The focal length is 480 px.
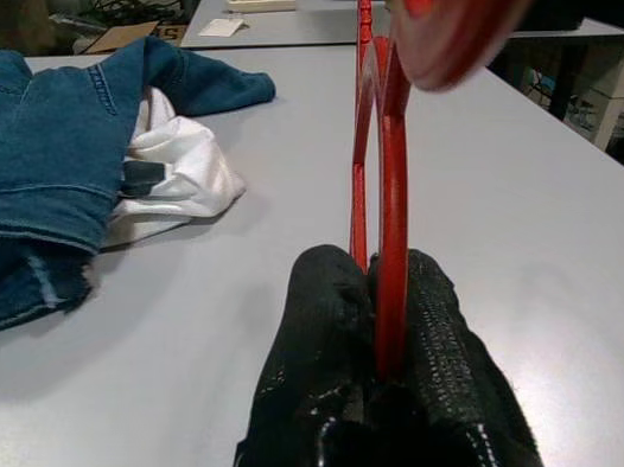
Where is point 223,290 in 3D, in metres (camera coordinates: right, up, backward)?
(-0.047, -0.031, -0.259)

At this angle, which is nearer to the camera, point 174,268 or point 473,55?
point 473,55

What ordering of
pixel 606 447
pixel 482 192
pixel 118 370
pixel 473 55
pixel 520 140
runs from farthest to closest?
pixel 520 140 > pixel 482 192 > pixel 118 370 > pixel 606 447 > pixel 473 55

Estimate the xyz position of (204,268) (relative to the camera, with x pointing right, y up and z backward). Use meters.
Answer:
(-0.060, -0.020, -0.275)

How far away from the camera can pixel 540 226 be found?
12.08 inches

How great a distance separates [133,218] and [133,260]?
0.03m

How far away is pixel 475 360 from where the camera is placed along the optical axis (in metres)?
0.06

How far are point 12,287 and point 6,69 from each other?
0.685ft

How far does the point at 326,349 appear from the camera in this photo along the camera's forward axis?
60 mm

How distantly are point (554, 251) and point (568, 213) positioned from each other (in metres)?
0.05

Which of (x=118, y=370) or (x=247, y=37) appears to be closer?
(x=118, y=370)

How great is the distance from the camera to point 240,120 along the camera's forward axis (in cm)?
45.8

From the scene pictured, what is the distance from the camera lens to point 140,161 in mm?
312

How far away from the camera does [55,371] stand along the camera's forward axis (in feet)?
0.71

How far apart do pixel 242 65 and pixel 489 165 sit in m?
0.36

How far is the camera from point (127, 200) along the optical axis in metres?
0.30

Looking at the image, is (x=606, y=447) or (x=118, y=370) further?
(x=118, y=370)

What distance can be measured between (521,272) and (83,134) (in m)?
0.27

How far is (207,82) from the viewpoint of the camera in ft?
1.50

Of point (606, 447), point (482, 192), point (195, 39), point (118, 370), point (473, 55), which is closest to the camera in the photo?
point (473, 55)

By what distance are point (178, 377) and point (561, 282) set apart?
205 millimetres

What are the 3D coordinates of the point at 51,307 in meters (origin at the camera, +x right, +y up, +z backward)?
(-0.131, -0.037, -0.248)

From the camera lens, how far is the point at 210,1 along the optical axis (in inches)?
37.88
